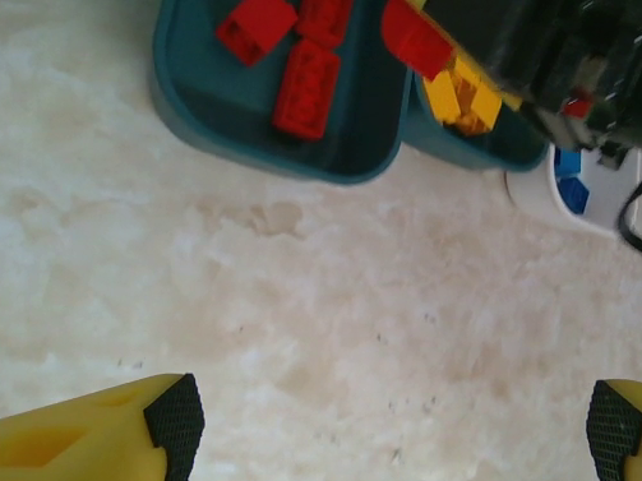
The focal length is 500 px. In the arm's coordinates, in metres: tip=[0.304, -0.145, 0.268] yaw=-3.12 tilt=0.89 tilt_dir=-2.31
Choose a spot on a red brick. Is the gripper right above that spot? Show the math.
Red brick: pixel (419, 35)
Spot straight below the gripper: (110, 323)
Error right in the image ~ 0.073 m
Error up in the image ~ 0.128 m
Image right, in the arm's axes = (cos(yaw), sin(yaw)) = (cos(-3.12), sin(-3.12)) = (-1.000, -0.022)
Image up, in the arm's axes = (-sin(yaw), cos(yaw)) = (0.022, -1.000)
Move = error right * image right + error up * image up = 0.073 * (-1.000, -0.022) + 0.128 * (0.022, -1.000) = (-0.070, -0.130) m
Target = tip + move = (0.304, -0.145) + (-0.070, -0.130) = (0.234, -0.275) m
Length of the move = sqrt((-0.070)**2 + (-0.130)**2) = 0.148 m
Lined up (within 0.02 m)? 0.148 >= 0.02, so no
